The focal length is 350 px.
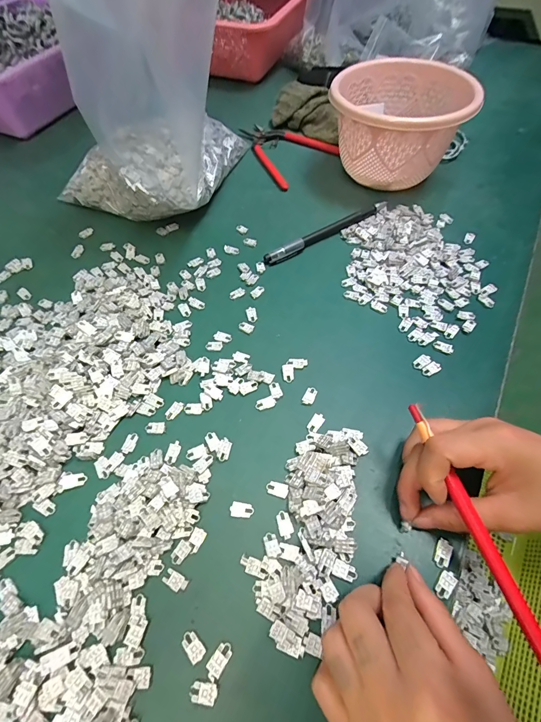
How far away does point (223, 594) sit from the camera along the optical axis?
0.659ft

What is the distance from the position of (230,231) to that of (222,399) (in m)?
0.203

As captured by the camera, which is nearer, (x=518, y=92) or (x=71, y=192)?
(x=71, y=192)

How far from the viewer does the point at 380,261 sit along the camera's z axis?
13.28 inches

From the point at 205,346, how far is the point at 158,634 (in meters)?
0.194

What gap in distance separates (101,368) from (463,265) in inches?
13.51

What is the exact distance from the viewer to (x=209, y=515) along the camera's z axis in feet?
0.729

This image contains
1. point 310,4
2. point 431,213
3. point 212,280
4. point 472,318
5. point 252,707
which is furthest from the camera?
point 310,4

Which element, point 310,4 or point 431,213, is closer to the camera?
point 431,213

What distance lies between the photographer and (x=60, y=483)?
0.235 meters

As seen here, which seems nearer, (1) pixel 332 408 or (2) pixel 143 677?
(2) pixel 143 677

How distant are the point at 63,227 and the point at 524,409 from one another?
1313 millimetres

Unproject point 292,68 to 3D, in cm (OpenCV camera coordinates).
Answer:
(3.9, -51.5, 60.8)

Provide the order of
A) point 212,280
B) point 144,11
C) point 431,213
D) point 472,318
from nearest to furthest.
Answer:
point 144,11 < point 472,318 < point 212,280 < point 431,213

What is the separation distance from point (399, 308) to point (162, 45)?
0.872 feet

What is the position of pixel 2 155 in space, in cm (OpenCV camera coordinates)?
(-36.3, -27.8, 46.8)

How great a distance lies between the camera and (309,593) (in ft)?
0.641

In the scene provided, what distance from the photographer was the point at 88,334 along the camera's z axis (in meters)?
0.288

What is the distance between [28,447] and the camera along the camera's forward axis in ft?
0.771

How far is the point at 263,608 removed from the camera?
19.4 cm

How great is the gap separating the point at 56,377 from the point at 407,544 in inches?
10.68

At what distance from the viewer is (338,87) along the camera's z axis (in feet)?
1.190

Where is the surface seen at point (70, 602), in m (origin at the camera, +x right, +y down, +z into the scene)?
(-0.114, 0.138, 0.198)
